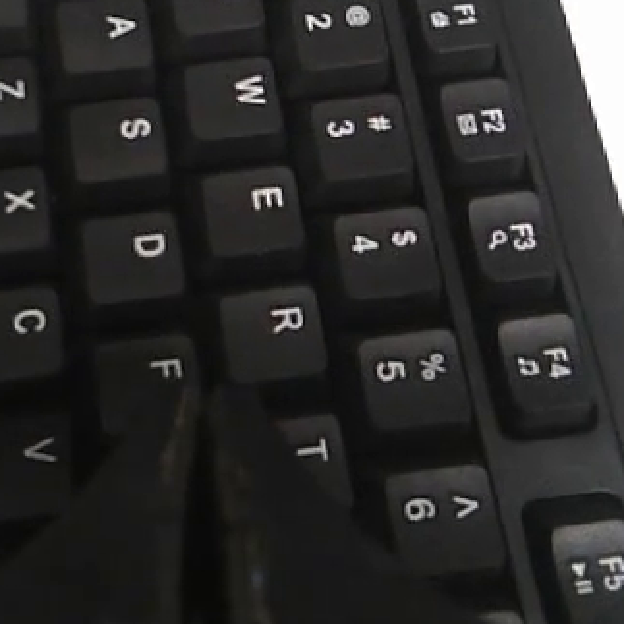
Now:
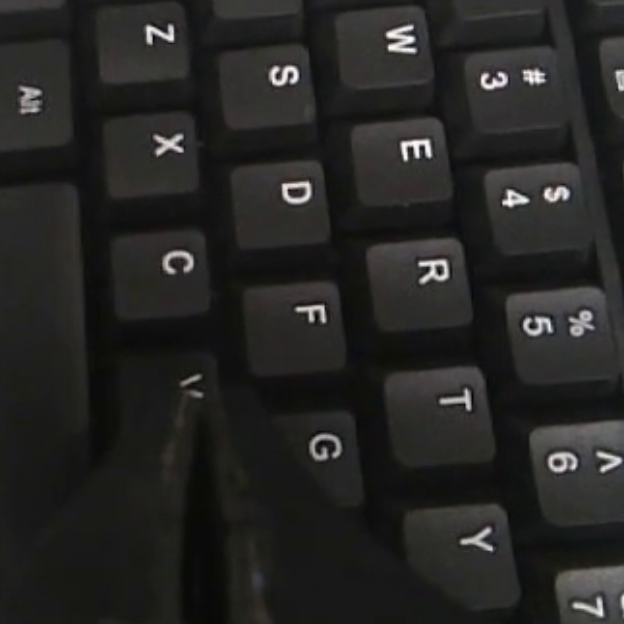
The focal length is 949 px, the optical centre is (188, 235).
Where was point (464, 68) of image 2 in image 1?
[311, 117]
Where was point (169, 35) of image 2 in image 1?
[18, 91]
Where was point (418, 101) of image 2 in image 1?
[268, 150]
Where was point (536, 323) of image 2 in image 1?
[389, 368]
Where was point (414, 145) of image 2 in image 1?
[265, 194]
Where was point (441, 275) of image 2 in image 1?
[295, 323]
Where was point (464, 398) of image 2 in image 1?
[321, 448]
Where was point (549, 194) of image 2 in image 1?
[397, 238]
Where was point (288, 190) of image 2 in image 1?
[141, 243]
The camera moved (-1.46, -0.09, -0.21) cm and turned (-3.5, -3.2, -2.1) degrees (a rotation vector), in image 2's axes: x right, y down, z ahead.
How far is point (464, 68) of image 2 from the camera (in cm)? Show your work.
Same point in image 1: (311, 117)
Lens distortion: small
Corrected for the turn = (311, 117) rotated by (3.5, 3.2, 2.1) degrees = (372, 62)
Disparity in x = 372 − 464 = -92 px
Pixels from centre = 372 − 188 = 184 px
Depth = (focal length × move right − pixels from centre × move ahead) / disparity = (949 × (-1.46) − 184 × (-0.21)) / (-92) = (-1385.54 − (-38.64)) / (-92) = -1346.9 / (-92) = 14.6 cm
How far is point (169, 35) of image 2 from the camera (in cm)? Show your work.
Same point in image 1: (18, 91)
Lens distortion: small
Corrected for the turn = (18, 91) rotated by (3.5, 3.2, 2.1) degrees = (77, 27)
Disparity in x = 77 − 169 = -92 px
Pixels from centre = 77 − 188 = -111 px
Depth = (focal length × move right − pixels from centre × move ahead) / disparity = (949 × (-1.46) − (-111) × (-0.21)) / (-92) = (-1385.54 − 23.31) / (-92) = -1408.85 / (-92) = 15.3 cm
